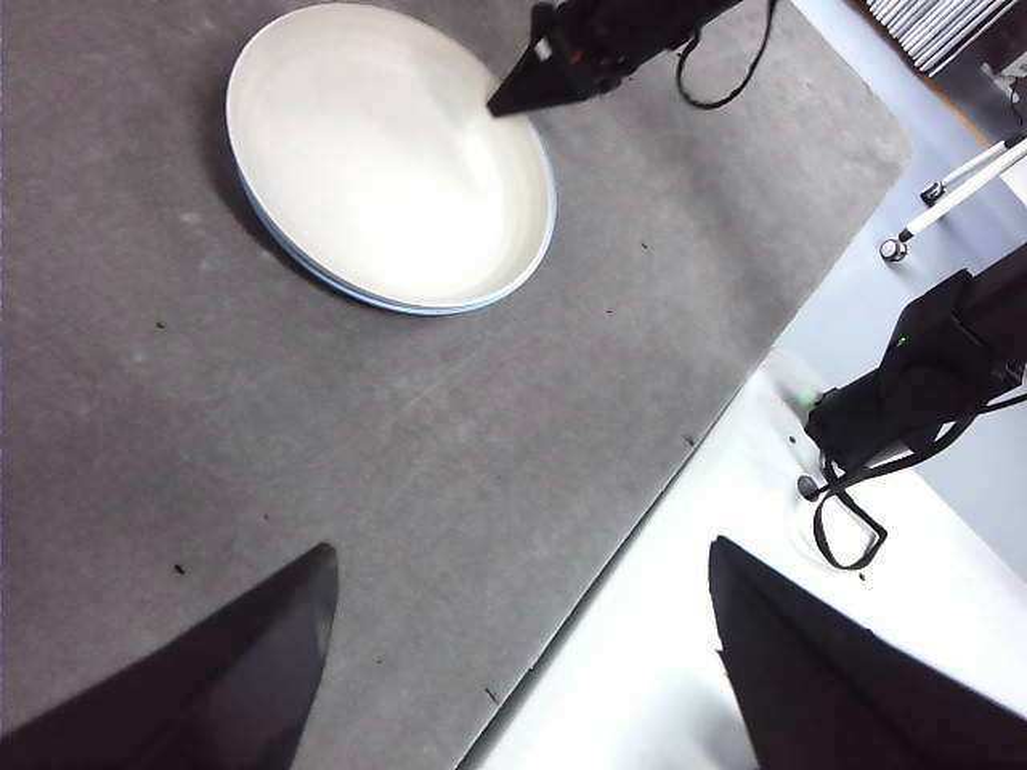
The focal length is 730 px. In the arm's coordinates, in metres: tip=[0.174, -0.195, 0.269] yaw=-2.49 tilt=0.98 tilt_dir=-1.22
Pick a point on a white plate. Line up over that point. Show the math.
White plate: at (376, 153)
Going straight down, the gripper lands at: (299, 738)
Gap right in the image ~ -0.008 m (as if seen from straight overhead; perspective puts the point's pixel right of the landing spot)
Gap up in the image ~ 0.343 m
Image right, in the arm's axes = (cos(yaw), sin(yaw)) = (cos(-2.49), sin(-2.49)) = (-0.795, -0.606)
Image up, in the arm's axes = (-sin(yaw), cos(yaw)) = (0.606, -0.795)
Move = gap right * image right + gap up * image up = -0.008 * (-0.795, -0.606) + 0.343 * (0.606, -0.795) = (0.214, -0.268) m
New position = tip + move = (0.174, -0.195) + (0.214, -0.268) = (0.388, -0.463) m
Length of the move = sqrt(0.214**2 + (-0.268)**2) = 0.343 m
Lined up already (within 0.02 m)? 0.343 >= 0.02, so no
